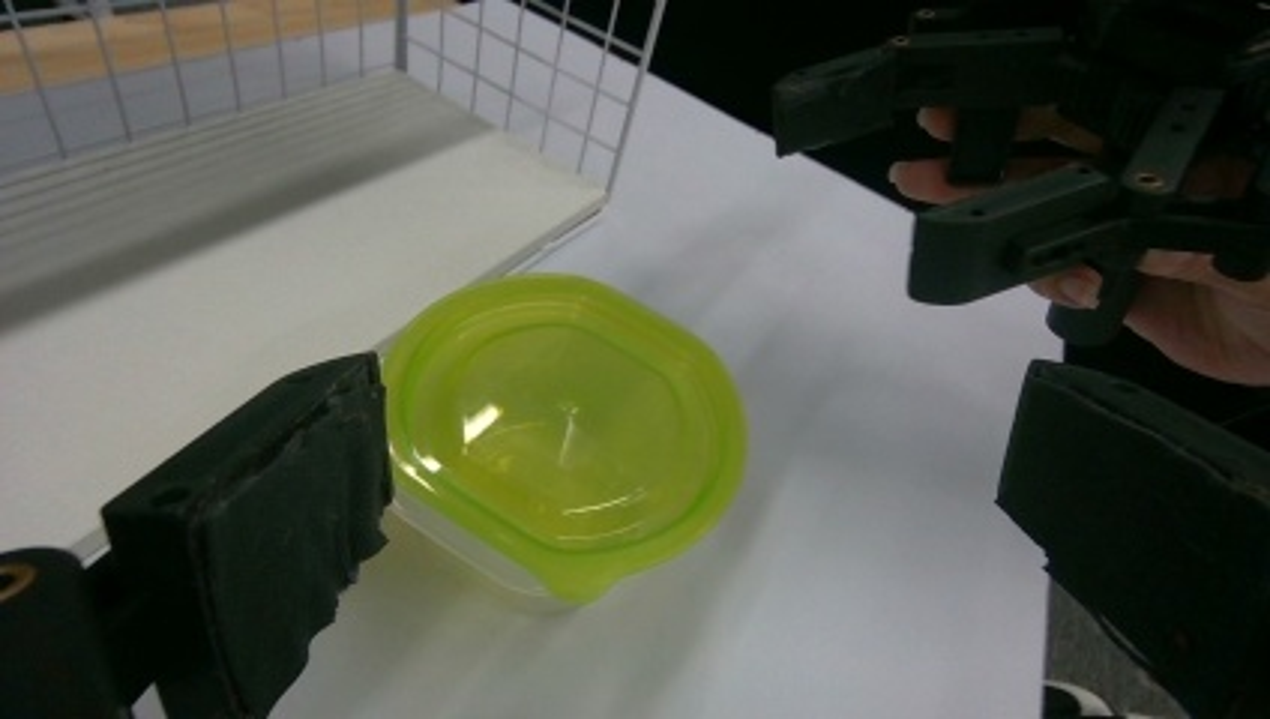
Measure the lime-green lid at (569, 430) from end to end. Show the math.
True size ≈ 10.1 cm
Edges: (407, 328), (713, 522)
Size in the image = √((713 − 407)² + (522 − 328)²) = 362 px
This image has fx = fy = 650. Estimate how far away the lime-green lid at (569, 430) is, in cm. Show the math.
Depth = focal length × true size ÷ size in the image = 650 × 10.1 ÷ 362 = 18.1 cm
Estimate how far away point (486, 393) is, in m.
0.187
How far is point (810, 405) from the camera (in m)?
0.305
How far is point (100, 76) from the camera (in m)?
0.308
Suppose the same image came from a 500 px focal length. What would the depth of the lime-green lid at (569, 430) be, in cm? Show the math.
Depth = focal length × true size ÷ size in the image = 500 × 10.1 ÷ 362 = 14.0 cm
